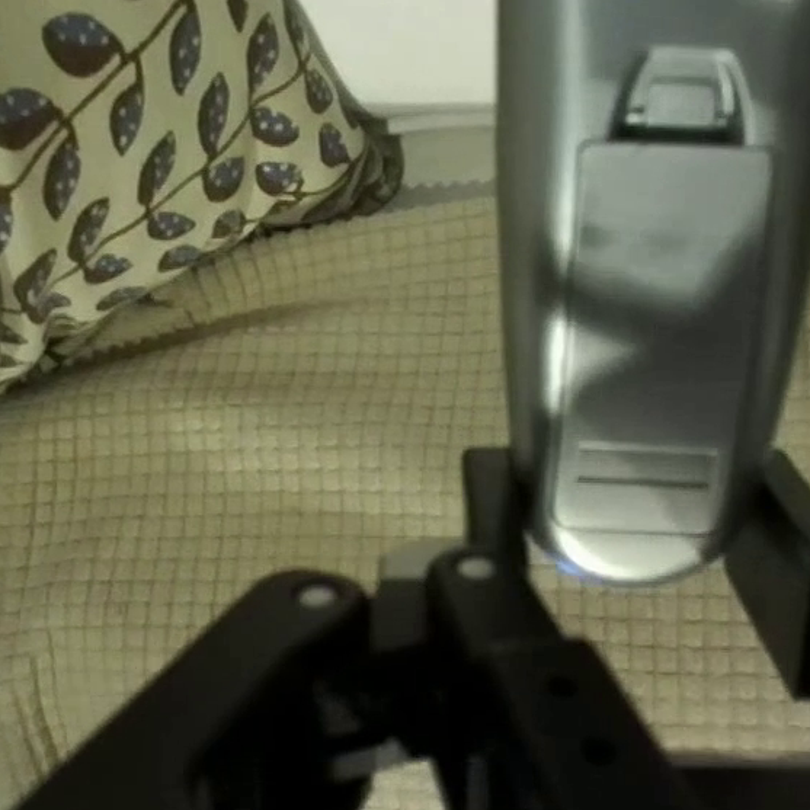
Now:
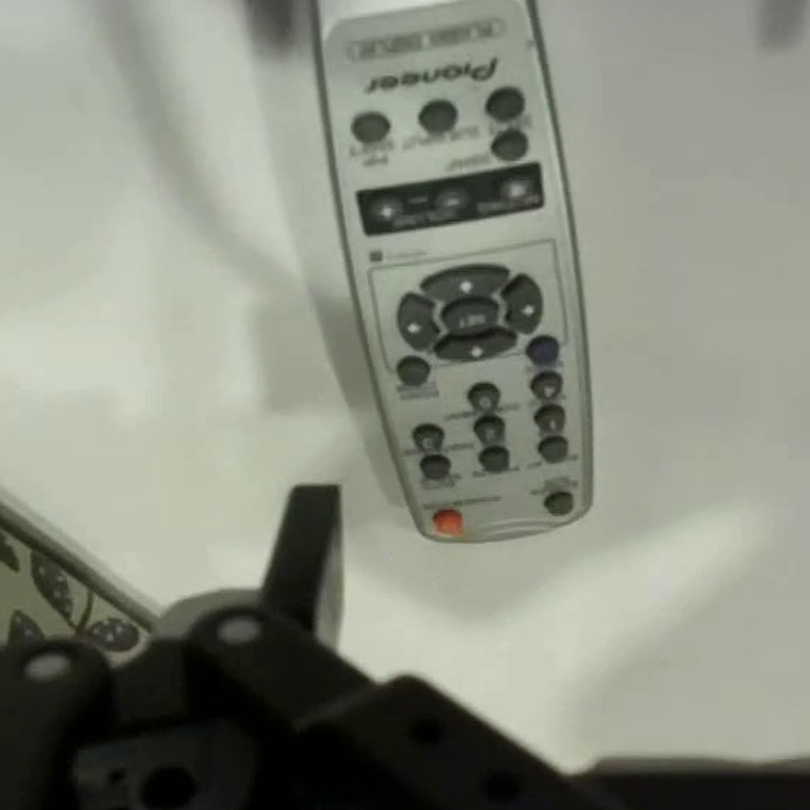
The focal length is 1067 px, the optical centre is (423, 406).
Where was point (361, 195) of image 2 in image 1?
out of view
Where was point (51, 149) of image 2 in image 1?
out of view
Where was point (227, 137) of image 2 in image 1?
out of view
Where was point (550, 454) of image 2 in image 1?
out of view
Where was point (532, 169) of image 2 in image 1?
out of view
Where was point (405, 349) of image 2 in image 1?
out of view
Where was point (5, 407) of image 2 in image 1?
out of view
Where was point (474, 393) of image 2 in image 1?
out of view
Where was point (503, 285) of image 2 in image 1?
out of view
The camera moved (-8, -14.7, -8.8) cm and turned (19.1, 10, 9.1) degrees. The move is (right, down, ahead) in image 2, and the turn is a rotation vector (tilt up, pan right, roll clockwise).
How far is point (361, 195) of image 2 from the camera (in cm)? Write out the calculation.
Same point in image 1: out of view, so can't triangulate
Depth by eye ≈ 20.4 cm
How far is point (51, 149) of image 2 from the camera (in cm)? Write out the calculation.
Same point in image 1: out of view, so can't triangulate
Depth by eye ≈ 21.0 cm
